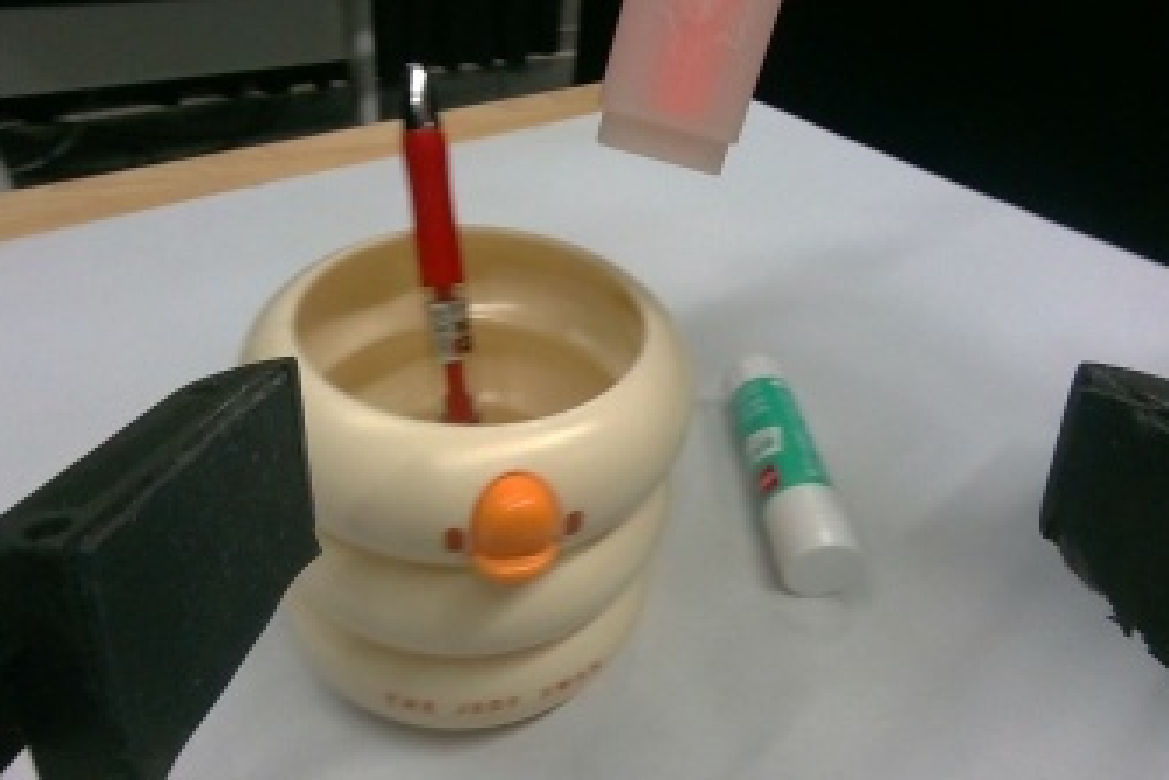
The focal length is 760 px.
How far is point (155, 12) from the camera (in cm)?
147.1
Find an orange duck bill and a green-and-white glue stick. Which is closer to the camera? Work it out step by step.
Orange duck bill: at (509, 522), depth ≈ 13.9 cm
Green-and-white glue stick: at (792, 473), depth ≈ 25.1 cm
Comparison: 13.9 < 25.1
Closer: orange duck bill
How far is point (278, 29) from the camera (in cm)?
163.1
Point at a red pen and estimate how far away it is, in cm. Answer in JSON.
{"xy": [432, 236], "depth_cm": 19.0}
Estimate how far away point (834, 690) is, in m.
0.22
